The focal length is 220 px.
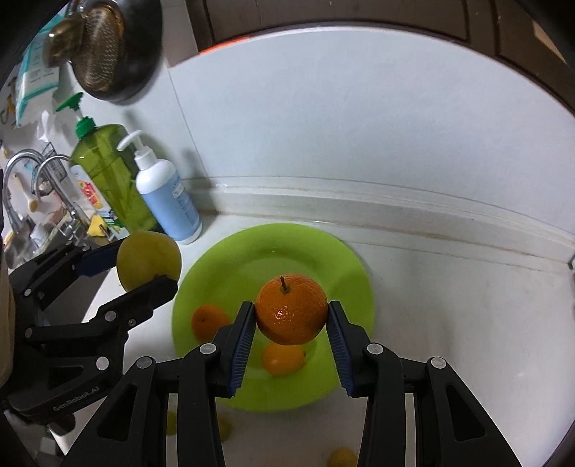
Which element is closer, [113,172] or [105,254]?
[105,254]

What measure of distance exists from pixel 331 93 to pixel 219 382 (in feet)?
0.798

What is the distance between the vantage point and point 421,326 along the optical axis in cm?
19.3

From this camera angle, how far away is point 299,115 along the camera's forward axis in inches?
8.35

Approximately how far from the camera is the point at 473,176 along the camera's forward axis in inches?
7.46

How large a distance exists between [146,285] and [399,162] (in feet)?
0.870

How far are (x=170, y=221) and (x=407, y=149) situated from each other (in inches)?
12.46

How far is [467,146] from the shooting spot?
16.7 cm

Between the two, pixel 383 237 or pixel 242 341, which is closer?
pixel 242 341

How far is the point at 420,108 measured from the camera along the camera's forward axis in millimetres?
161

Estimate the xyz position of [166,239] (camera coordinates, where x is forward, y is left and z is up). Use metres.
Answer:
(0.132, 0.082, 0.005)

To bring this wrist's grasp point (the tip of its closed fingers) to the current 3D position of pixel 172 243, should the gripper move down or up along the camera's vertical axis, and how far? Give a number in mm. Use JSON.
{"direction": "up", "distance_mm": 39}

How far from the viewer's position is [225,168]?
0.982 ft

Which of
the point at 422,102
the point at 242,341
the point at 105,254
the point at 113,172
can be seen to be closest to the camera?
the point at 242,341

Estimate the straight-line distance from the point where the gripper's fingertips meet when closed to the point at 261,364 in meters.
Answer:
0.102

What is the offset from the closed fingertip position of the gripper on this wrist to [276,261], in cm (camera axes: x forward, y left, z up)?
(13.9, 1.7, 1.9)

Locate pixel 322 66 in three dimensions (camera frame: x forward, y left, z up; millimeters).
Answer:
(161, -32, 176)

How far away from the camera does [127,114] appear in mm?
242

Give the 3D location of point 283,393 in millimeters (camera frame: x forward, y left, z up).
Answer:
(163, 6, -127)

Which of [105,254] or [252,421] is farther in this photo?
[252,421]

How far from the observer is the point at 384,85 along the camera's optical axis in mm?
157

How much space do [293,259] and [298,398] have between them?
0.521 ft

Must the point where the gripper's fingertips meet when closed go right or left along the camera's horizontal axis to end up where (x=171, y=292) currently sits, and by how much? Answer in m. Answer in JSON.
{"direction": "left", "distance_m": 0.074}

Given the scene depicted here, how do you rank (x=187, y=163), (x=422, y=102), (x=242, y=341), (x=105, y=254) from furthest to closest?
(x=187, y=163) → (x=422, y=102) → (x=105, y=254) → (x=242, y=341)

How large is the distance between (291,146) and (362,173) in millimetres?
91

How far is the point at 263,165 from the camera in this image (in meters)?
0.280

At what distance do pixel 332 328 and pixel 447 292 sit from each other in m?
0.198
